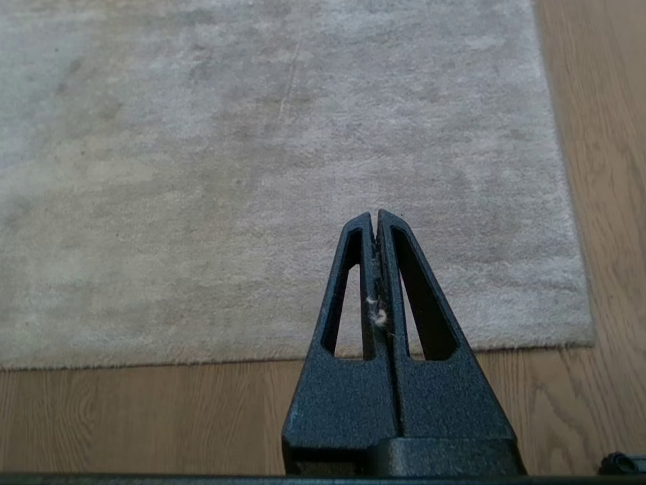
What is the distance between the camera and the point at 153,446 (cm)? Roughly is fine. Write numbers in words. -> sixty-four centimetres
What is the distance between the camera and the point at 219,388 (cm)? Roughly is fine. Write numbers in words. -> sixty-five centimetres
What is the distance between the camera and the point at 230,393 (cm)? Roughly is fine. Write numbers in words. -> sixty-five centimetres
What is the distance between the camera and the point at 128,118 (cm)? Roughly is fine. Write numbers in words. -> seventy-nine centimetres
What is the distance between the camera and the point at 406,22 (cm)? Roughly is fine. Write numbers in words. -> eighty-one centimetres
